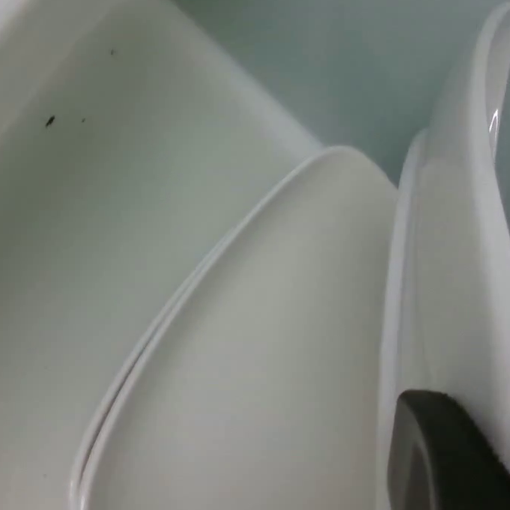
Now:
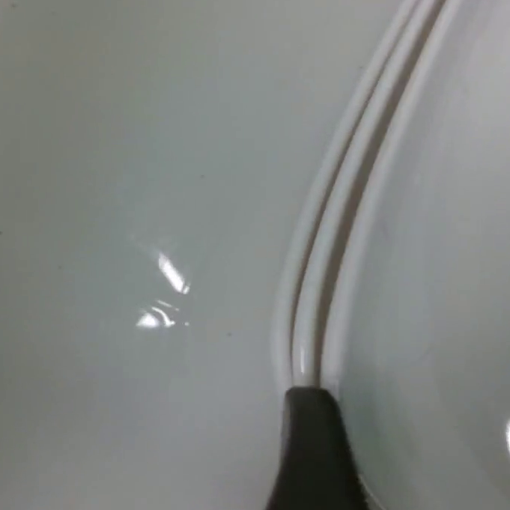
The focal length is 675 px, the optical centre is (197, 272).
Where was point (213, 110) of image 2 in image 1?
[58, 323]
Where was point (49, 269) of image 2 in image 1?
out of view
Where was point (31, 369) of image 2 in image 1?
out of view
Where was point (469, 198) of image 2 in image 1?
[213, 401]
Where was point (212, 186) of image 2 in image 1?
[49, 372]
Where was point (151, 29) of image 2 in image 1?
[27, 269]
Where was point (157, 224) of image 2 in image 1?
[8, 393]
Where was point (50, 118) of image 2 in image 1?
out of view
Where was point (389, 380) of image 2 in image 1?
out of view
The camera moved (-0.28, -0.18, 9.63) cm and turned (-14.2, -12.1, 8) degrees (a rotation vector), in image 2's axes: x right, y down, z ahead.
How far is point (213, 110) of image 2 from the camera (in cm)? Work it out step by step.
Same point in image 1: (58, 323)
Lens distortion: small
Corrected for the turn = (58, 323) rotated by (14.2, 12.1, -8) degrees = (199, 164)
Parallax in y = 164 - 110 = 54 px
Pixels from centre = 164 - 272 = -108 px
Depth = (focal length × move down - pixels from centre × move ahead) / parallax = (675 × (-0.18) - (-108) × 9.63) / 54 = (-121.5 - (-1040.04)) / 54 = 918.54 / 54 = 17.0 cm
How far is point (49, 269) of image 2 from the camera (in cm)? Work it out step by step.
Same point in image 1: out of view, so can't triangulate
Estimated depth ≈ 15.4 cm
